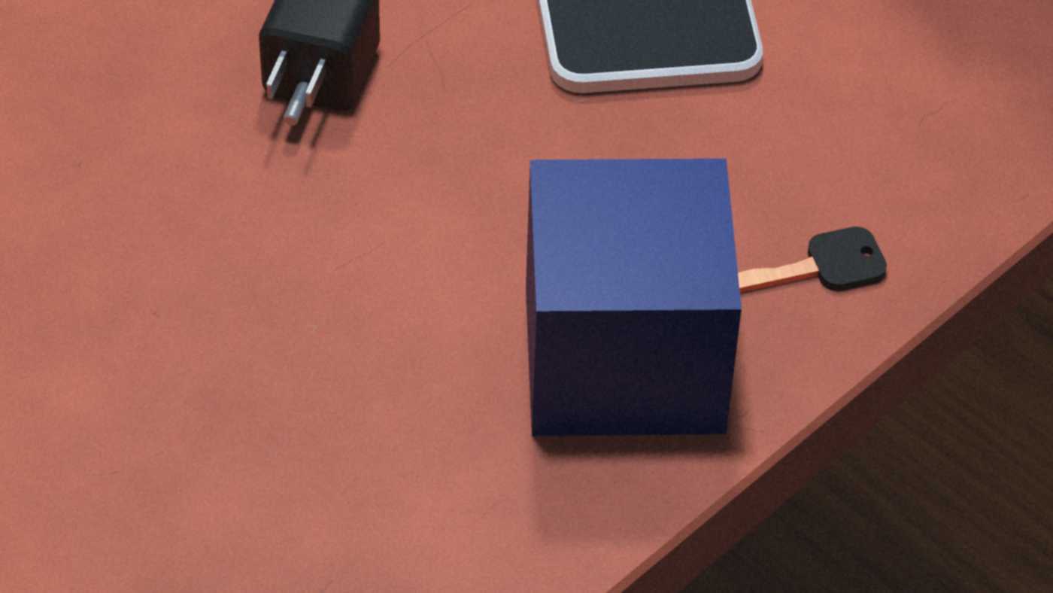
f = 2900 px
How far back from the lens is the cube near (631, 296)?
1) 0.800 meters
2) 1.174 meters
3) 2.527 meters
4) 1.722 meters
1) 0.800 meters
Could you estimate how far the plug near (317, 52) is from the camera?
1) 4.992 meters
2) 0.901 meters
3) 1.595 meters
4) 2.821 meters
2) 0.901 meters
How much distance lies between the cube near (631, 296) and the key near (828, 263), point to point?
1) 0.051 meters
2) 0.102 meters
2) 0.102 meters
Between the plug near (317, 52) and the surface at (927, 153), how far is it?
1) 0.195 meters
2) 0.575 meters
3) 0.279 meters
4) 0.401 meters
1) 0.195 meters
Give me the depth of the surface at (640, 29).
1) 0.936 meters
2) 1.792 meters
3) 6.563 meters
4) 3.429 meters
1) 0.936 meters
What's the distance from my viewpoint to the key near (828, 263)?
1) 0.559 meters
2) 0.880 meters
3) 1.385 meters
2) 0.880 meters
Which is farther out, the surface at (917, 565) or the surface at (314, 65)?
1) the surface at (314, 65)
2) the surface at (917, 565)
2) the surface at (917, 565)
